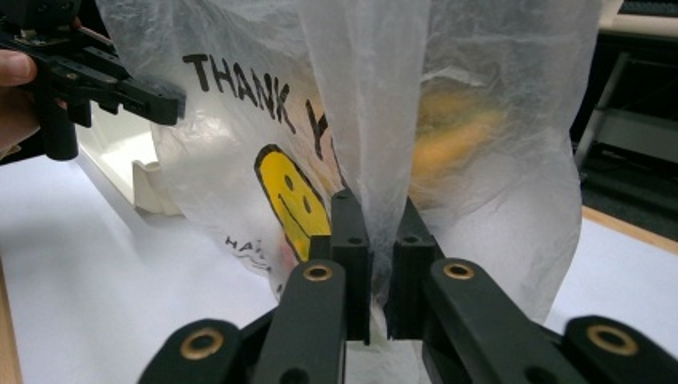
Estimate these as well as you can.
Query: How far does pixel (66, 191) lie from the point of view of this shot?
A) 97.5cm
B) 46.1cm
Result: B) 46.1cm
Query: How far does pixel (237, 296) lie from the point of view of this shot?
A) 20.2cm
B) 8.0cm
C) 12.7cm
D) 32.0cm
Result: D) 32.0cm
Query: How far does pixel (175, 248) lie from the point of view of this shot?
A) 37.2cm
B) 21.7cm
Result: A) 37.2cm
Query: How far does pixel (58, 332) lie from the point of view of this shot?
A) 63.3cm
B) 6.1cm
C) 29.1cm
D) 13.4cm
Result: C) 29.1cm
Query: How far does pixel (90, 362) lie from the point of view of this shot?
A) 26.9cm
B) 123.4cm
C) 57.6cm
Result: A) 26.9cm
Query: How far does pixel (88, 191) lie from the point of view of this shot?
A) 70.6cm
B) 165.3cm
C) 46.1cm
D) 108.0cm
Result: C) 46.1cm
